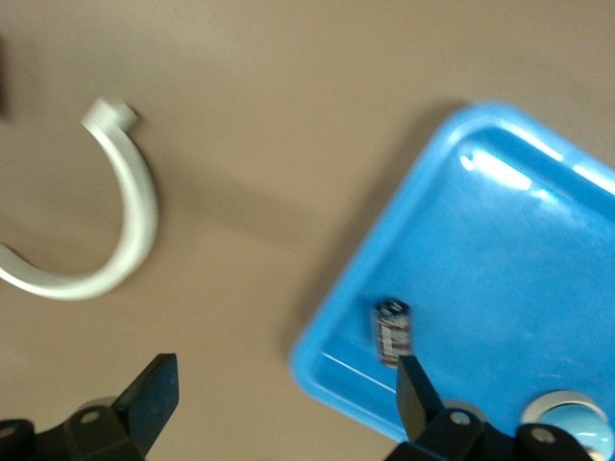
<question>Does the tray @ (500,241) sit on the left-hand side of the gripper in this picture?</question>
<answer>No.</answer>
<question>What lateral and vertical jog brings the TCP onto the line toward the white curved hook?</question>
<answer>Roughly 0.123 m to the left and 0.051 m up.</answer>
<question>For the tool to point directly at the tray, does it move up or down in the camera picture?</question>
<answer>Move the hand up.</answer>
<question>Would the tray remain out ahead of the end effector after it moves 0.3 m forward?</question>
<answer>No.</answer>
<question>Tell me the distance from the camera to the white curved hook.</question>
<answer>Close to 0.287 m.</answer>
